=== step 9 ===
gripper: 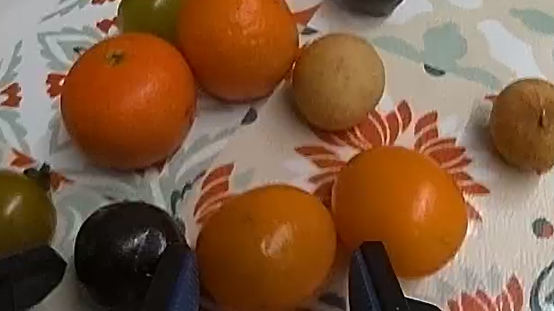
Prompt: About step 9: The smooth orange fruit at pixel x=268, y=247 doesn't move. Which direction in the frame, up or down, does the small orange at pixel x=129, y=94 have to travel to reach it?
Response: down

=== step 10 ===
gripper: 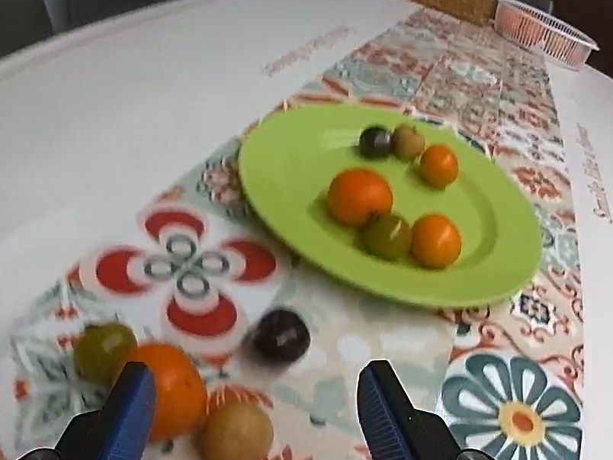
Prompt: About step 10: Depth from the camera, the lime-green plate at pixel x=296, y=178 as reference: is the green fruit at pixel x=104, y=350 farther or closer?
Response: closer

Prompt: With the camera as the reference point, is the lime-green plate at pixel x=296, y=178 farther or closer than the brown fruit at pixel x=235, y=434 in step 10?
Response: farther

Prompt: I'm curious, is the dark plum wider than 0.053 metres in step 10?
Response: Nope.

